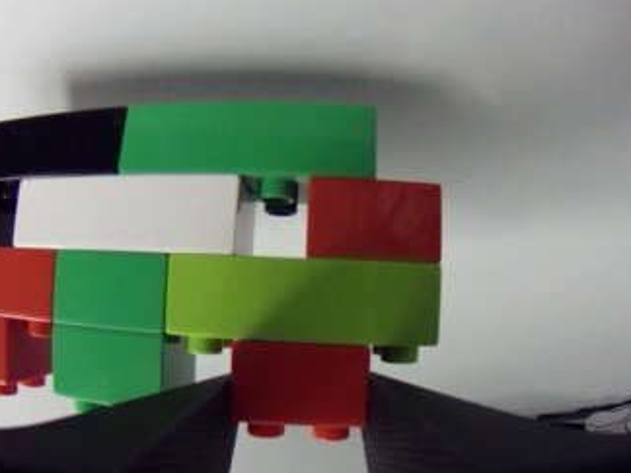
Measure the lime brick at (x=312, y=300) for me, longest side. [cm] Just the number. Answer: 6.3
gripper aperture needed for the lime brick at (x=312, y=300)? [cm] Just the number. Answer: 1.8
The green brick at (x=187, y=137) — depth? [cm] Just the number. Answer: 10.3
